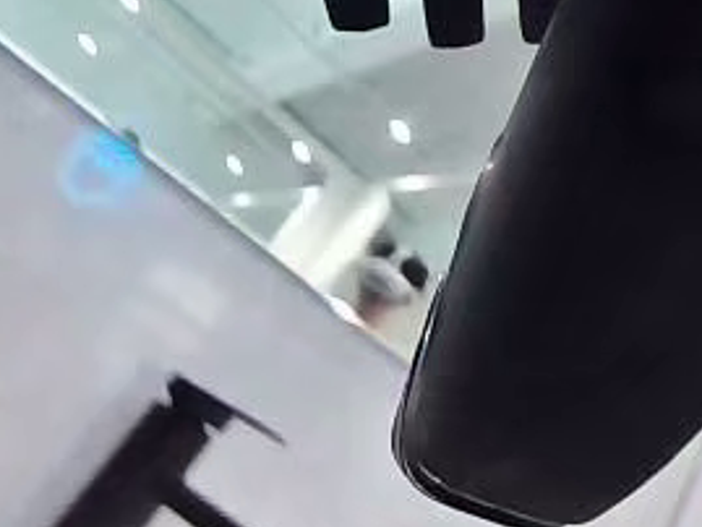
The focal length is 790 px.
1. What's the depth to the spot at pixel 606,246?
5.8 centimeters.
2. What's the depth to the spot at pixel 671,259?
5.7 centimeters.
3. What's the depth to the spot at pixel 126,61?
70.4 centimeters.
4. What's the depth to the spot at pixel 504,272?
6.4 centimeters.
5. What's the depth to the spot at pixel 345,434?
77.5 centimeters.
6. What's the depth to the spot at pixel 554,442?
7.3 centimeters.
